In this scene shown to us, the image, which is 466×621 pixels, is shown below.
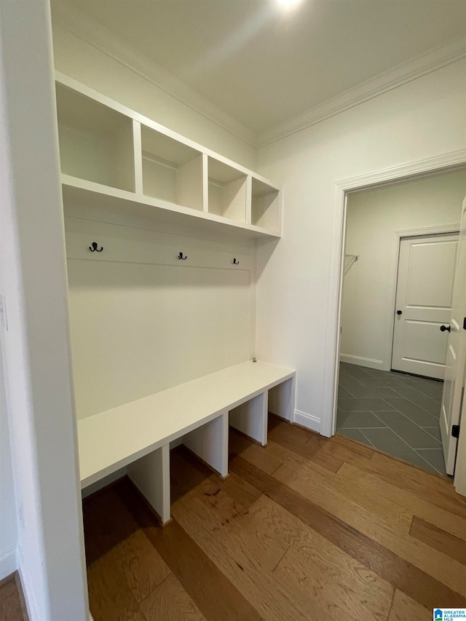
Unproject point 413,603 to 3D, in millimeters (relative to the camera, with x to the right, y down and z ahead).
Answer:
(751, 1223, 1057)

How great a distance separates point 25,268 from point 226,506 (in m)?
1.62

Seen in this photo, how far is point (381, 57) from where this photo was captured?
1568 millimetres

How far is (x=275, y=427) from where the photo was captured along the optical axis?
235 centimetres

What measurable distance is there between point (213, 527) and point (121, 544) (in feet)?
1.54

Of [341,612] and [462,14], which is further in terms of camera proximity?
[462,14]

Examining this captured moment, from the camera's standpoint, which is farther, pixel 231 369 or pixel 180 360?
pixel 231 369

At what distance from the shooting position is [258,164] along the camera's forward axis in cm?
246

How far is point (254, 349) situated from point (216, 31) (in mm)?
2337

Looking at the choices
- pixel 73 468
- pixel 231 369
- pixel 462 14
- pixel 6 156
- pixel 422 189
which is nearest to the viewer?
pixel 6 156

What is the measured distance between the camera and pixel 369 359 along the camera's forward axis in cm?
408

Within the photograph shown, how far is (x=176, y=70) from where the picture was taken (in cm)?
167

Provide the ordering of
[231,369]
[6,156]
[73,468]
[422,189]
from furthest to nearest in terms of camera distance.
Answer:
[422,189] → [231,369] → [73,468] → [6,156]

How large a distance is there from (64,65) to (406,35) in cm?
187

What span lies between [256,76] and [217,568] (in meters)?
2.83

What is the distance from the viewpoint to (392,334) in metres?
3.91

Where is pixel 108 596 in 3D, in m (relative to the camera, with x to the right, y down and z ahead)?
(-0.53, 1.21, 1.07)

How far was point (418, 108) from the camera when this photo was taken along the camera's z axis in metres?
1.64

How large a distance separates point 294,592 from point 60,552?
0.98m

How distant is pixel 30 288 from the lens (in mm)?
659

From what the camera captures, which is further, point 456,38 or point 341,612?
point 456,38

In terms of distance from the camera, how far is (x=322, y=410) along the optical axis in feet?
7.25

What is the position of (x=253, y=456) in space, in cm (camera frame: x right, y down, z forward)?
(15, 112, 195)
